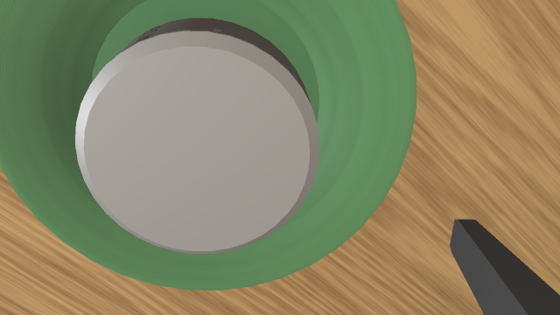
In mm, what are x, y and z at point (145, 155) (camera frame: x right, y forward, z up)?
(-46, 171, 1)

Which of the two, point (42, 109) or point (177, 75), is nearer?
point (177, 75)

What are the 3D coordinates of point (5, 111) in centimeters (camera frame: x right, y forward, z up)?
(-10.2, 18.6, 1.7)

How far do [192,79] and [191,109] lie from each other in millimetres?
10

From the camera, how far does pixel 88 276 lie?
0.24 meters

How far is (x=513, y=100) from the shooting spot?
21.5 cm

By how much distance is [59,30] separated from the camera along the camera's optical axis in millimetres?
181

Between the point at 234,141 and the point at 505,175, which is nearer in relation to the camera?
the point at 234,141

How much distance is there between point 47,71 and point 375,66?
0.404 ft

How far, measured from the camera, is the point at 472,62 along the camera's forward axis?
0.21m

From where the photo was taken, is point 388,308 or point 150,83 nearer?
point 150,83

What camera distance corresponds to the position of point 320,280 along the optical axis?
0.814ft

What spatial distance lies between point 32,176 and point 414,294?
0.19 metres

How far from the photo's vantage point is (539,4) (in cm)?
19.9

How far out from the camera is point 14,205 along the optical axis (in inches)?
8.72

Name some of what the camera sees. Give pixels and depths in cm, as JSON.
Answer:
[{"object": "can", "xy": [199, 137], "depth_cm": 17.0}, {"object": "plate", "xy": [334, 70], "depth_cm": 19.7}]

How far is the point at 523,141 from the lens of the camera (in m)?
0.22

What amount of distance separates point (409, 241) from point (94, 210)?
14.4 cm
